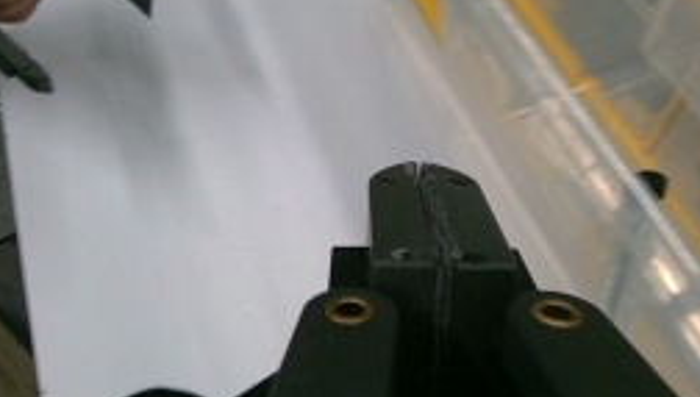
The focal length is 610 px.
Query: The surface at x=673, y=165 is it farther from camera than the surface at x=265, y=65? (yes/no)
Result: no
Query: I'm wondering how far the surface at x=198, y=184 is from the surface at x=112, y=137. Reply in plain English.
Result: Between the surface at x=112, y=137 and the surface at x=198, y=184, the distance is 3.3 inches.
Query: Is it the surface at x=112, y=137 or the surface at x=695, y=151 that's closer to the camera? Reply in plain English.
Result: Comparing the surface at x=112, y=137 and the surface at x=695, y=151, the smaller distance from the camera belongs to the surface at x=695, y=151.
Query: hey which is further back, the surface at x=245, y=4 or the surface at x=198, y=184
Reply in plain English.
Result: Of the surface at x=245, y=4 and the surface at x=198, y=184, the one farther from the camera is the surface at x=245, y=4.
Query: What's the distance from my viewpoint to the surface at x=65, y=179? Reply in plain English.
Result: Along the camera's viewing axis, the surface at x=65, y=179 is 17.2 inches out.
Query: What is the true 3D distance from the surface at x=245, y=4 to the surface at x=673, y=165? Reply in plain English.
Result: In the real scene, the surface at x=245, y=4 and the surface at x=673, y=165 are separated by 14.2 inches, point to point.
